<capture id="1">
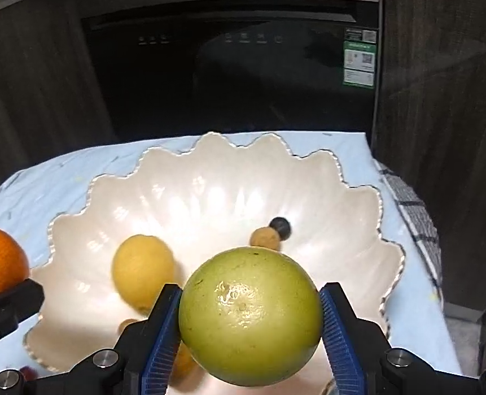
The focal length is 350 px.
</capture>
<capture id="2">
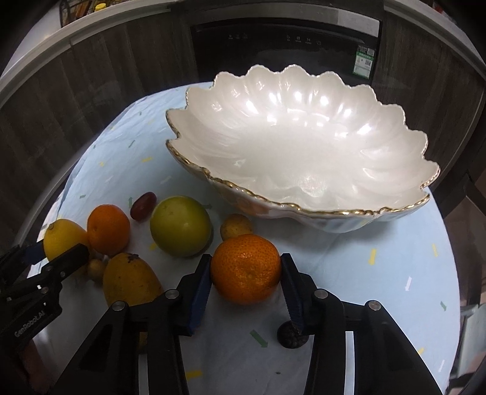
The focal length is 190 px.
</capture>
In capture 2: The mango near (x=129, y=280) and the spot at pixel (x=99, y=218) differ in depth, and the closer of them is the mango near (x=129, y=280).
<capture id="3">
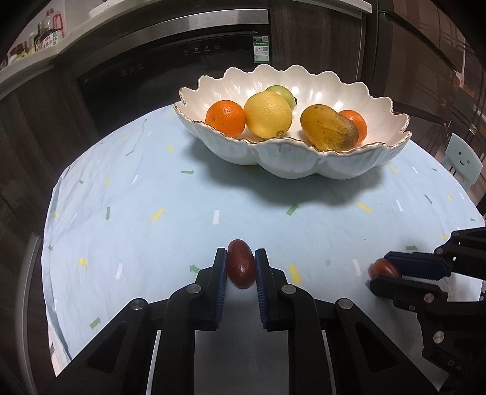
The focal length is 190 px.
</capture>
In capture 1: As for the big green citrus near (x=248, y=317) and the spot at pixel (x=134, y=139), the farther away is the spot at pixel (x=134, y=139).
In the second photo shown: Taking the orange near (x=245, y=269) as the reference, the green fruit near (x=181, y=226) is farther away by 21 millimetres.
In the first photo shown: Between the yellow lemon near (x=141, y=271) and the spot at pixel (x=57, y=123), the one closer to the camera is the yellow lemon near (x=141, y=271).
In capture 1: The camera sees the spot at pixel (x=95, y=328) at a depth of 249 millimetres.
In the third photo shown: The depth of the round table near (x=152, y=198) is 169 millimetres.
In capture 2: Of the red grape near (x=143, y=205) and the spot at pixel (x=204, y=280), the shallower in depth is the spot at pixel (x=204, y=280).
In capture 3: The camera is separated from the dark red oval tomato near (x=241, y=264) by 110 millimetres.
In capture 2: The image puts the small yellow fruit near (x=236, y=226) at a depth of 134 millimetres.
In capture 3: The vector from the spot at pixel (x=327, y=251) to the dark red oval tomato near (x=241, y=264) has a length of 64 millimetres.
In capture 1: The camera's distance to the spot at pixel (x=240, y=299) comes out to 92 millimetres.
